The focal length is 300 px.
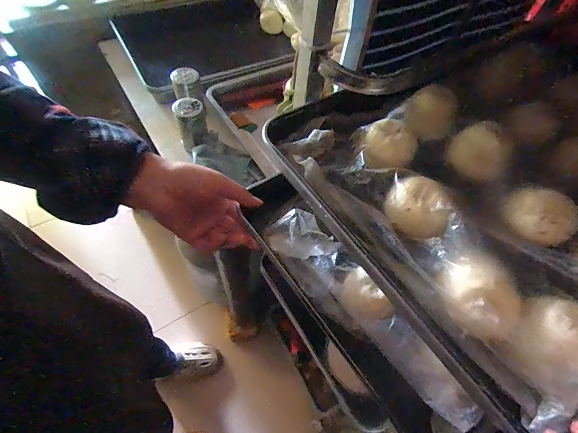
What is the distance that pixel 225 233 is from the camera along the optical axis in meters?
0.435

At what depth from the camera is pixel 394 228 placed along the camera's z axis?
1.078ft

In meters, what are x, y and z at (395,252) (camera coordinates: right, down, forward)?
(0.105, 0.035, 0.297)

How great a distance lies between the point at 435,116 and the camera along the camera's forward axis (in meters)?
0.378

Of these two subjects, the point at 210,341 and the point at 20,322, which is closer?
the point at 20,322

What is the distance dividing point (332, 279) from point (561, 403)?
0.220 m

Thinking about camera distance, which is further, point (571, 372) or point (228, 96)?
point (228, 96)

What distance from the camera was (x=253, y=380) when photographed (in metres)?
1.285

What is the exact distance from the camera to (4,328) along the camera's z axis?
1.757 ft

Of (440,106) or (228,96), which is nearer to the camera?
(440,106)

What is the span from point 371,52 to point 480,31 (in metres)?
0.186

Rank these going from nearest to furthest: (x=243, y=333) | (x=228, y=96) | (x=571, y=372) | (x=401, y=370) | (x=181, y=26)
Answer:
(x=571, y=372) < (x=401, y=370) < (x=228, y=96) < (x=181, y=26) < (x=243, y=333)

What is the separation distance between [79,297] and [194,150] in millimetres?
383

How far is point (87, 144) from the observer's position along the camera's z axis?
34.7 cm

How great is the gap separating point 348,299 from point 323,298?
0.034m

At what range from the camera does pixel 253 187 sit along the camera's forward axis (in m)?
0.437

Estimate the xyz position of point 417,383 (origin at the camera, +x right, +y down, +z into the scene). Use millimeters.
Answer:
(133, 174, 315)

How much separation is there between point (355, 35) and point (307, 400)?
1.338m

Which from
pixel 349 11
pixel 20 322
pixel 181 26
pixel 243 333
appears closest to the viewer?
pixel 349 11

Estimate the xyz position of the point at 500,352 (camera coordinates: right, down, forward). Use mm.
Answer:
(176, 113, 252)

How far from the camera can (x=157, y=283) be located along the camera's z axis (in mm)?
1299

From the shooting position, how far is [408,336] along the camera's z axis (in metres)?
0.330

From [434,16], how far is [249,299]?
115.0cm
